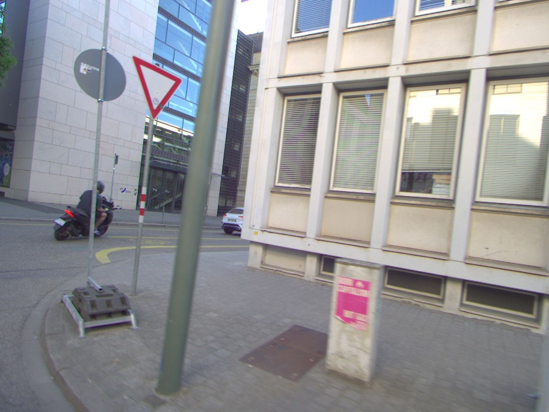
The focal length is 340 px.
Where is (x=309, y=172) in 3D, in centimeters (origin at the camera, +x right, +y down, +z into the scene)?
(74, -68, 720)

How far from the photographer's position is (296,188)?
7.30 meters

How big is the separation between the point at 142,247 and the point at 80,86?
20.9ft

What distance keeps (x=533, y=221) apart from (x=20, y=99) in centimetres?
2550

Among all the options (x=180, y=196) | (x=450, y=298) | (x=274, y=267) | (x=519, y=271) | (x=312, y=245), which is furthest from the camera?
(x=180, y=196)

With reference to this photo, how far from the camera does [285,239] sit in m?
7.02

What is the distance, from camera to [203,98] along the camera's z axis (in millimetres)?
2570

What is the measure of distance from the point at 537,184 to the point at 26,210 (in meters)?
18.2

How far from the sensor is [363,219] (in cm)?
647

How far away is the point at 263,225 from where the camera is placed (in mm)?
7414

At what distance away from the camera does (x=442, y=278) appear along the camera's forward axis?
5.75 metres

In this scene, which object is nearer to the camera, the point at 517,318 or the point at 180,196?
the point at 517,318

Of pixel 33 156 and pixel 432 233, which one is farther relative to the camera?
pixel 33 156

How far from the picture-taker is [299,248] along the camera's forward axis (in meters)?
6.83

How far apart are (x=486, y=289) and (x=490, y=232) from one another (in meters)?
0.89

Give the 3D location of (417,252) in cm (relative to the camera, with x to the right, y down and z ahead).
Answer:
(251, 78, 586)

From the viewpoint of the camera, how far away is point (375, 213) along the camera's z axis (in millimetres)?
6270

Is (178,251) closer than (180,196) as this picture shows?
Yes

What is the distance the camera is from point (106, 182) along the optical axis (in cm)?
2310

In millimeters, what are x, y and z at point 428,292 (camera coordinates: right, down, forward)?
(2730, 1474, 5924)

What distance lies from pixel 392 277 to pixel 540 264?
86.7 inches

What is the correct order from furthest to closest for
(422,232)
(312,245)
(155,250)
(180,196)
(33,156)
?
(180,196) → (33,156) → (155,250) → (312,245) → (422,232)

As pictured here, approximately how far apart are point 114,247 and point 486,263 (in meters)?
8.62
